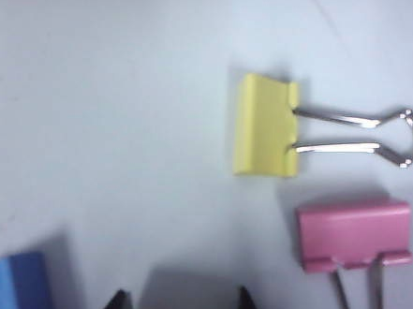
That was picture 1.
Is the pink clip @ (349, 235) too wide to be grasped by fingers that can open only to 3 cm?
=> Nope.
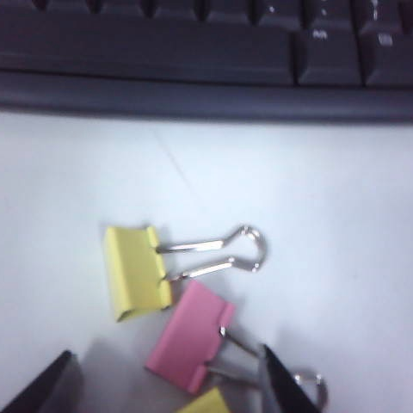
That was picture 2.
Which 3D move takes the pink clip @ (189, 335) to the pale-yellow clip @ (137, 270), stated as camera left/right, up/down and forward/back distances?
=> Left by 1.3 cm / up by 1.4 cm / forward by 0.6 cm.
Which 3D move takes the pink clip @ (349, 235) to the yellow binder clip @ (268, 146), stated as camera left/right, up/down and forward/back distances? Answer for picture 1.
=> Left by 1.8 cm / up by 2.0 cm / forward by 0.4 cm.
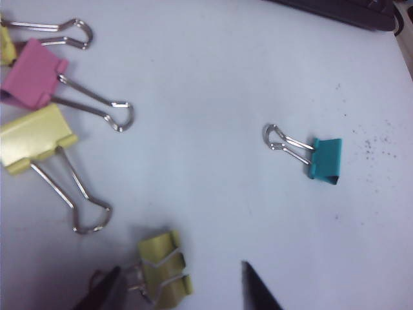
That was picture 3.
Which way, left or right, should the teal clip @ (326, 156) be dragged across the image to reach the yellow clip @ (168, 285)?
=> Left.
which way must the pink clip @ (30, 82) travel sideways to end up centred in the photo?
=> Right.
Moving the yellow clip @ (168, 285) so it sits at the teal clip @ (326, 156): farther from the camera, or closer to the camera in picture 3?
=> Farther.
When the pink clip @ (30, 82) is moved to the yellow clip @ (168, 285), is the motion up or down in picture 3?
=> Down.
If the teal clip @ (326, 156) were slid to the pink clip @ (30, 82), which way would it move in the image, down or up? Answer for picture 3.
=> Up.
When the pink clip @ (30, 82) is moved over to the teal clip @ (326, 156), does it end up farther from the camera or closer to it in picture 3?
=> Farther.
